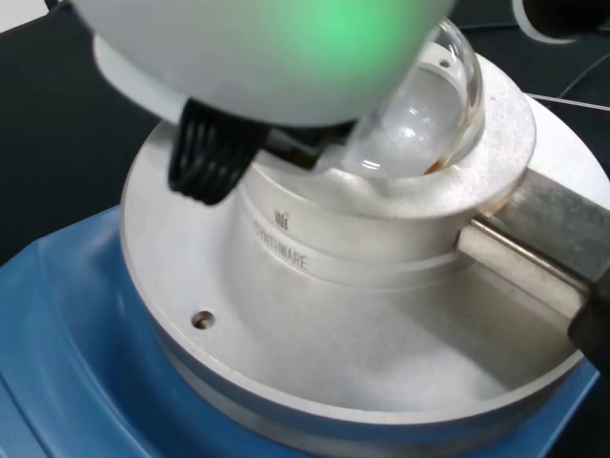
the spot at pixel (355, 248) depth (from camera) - 13.7 cm
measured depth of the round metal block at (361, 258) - 13.9 cm
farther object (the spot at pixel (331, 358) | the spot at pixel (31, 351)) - the spot at pixel (31, 351)
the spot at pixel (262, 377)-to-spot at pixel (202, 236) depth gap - 2.7 cm
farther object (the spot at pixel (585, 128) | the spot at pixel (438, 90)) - the spot at pixel (585, 128)
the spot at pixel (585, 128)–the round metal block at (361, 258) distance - 25.1 cm
